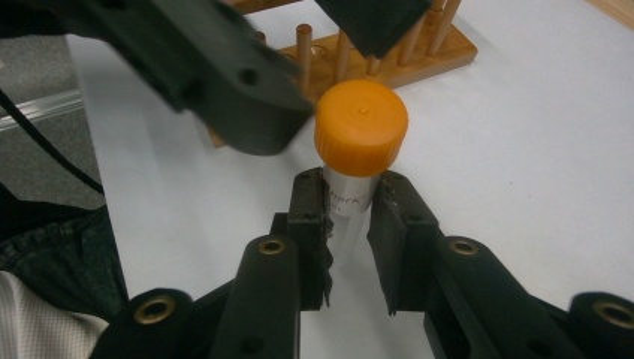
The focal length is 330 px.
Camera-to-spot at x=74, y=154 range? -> Roughly 1.007 metres.
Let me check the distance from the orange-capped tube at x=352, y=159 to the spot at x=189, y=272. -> Roughly 0.169 metres.
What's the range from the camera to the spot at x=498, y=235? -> Roughly 0.212 metres.
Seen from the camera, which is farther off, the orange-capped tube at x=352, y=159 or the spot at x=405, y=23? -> The spot at x=405, y=23.
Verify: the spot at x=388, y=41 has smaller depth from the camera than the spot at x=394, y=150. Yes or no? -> No.
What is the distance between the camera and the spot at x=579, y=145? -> Roughly 0.252 metres.
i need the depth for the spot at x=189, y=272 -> Roughly 0.193 metres.
